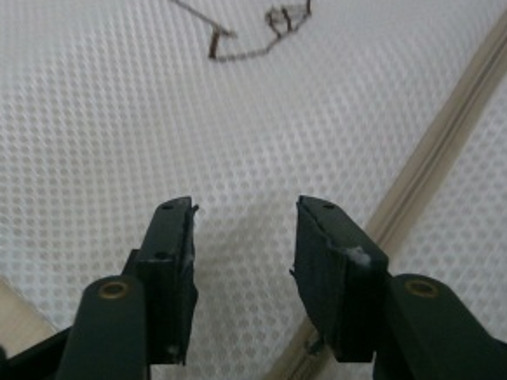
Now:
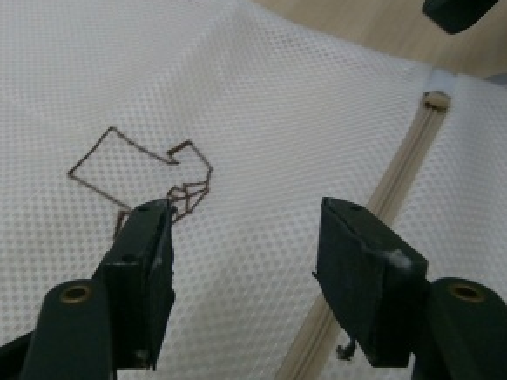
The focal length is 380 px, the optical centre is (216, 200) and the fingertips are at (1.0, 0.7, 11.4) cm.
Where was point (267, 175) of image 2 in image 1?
[373, 1]
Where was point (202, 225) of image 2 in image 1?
[306, 46]
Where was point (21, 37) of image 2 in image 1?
out of view
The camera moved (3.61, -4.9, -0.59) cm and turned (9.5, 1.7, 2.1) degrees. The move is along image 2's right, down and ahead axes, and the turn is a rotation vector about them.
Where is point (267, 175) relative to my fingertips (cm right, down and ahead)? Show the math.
In image 1: (373, 1)
Lens distortion: small
Corrected for the turn = (373, 1) rotated by (-9.5, -1.7, -2.1) degrees = (344, 72)
Disparity in y = 72 - 175 = -103 px
Pixels from centre = 72 - 200 = -128 px
Depth = (focal length * move down - pixels from centre * move ahead) / disparity = (380 * (-4.9) - (-128) * (-0.59)) / (-103) = (-1862 - 75.52) / (-103) = -1937.52 / (-103) = 18.8 cm
Right of the camera = (x - centre x) * depth / focal length = (267 - 216) * 18.8 / 380 = 2.5 cm
Down from the camera = (y - centre y) * depth / focal length = (175 - 200) * 18.8 / 380 = -1.2 cm
From the fingertips = (right, down, depth) - fingertips = (2.5, -1.2, 18.8) - (1.0, 0.7, 11.4) = (1.5, -1.9, 7.4) cm
Between the fingers? no
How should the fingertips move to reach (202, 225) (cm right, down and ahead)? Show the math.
In image 1: (306, 46)
Lens distortion: small
Corrected for the turn = (306, 46) rotated by (-9.5, -1.7, -2.1) degrees = (286, 113)
Disparity in y = 113 - 225 = -112 px
Pixels from centre = 113 - 200 = -87 px
Depth = (focal length * move down - pixels from centre * move ahead) / disparity = (380 * (-4.9) - (-87) * (-0.59)) / (-112) = (-1862 - 51.33) / (-112) = -1913.33 / (-112) = 17.1 cm
Right of the camera = (x - centre x) * depth / focal length = (202 - 216) * 17.1 / 380 = -0.6 cm
Down from the camera = (y - centre y) * depth / focal length = (225 - 200) * 17.1 / 380 = 1.1 cm
From the fingertips = (right, down, depth) - fingertips = (-0.6, 1.1, 17.1) - (1.0, 0.7, 11.4) = (-1.6, 0.4, 5.7) cm
Between the fingers? no
